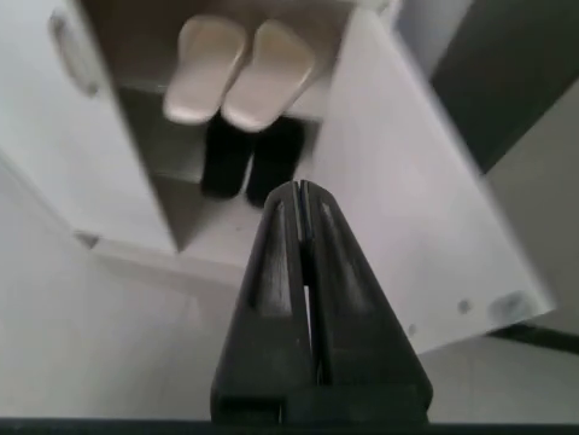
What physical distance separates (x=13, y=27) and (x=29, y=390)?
925 millimetres

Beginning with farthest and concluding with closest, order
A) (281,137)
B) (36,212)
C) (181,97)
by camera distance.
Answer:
(36,212)
(281,137)
(181,97)

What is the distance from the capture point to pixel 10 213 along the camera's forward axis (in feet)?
3.627

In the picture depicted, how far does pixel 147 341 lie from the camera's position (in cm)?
100.1

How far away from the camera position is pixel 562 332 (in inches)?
38.25

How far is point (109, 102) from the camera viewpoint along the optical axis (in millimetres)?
438

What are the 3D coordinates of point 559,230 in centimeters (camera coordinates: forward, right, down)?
(56.4, 37.5, 1.7)

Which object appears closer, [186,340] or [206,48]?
[206,48]

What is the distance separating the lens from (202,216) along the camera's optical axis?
983 millimetres

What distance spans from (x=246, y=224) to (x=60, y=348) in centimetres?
57.6

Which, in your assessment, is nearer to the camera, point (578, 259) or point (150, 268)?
point (578, 259)

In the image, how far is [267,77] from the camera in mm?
554

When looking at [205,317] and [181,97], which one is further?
[205,317]

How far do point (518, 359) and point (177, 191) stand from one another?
1.003 meters

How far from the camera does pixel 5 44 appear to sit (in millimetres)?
376

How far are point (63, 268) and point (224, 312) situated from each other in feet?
1.523

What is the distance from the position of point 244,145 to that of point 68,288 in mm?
656

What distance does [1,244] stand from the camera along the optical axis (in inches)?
42.12

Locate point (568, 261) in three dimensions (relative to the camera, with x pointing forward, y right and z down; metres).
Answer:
(0.642, 0.441, 0.070)

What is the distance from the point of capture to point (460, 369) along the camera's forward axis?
3.447 ft

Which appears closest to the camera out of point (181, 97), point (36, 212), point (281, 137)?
point (181, 97)

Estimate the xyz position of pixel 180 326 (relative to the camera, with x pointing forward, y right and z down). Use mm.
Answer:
(1020, -287, 285)

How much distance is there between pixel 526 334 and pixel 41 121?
1151 mm
